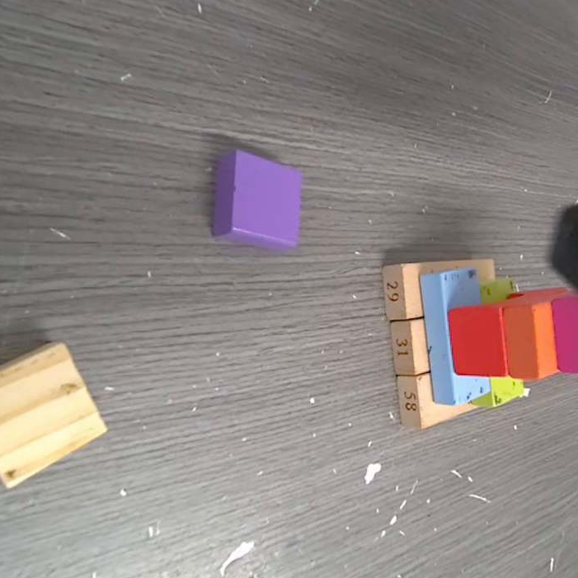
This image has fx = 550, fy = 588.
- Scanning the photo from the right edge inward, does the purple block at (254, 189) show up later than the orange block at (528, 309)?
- Yes
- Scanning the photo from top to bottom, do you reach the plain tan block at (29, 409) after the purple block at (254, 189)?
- Yes
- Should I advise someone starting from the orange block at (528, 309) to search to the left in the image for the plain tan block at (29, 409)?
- Yes
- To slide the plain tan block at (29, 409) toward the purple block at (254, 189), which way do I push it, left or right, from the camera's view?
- Right
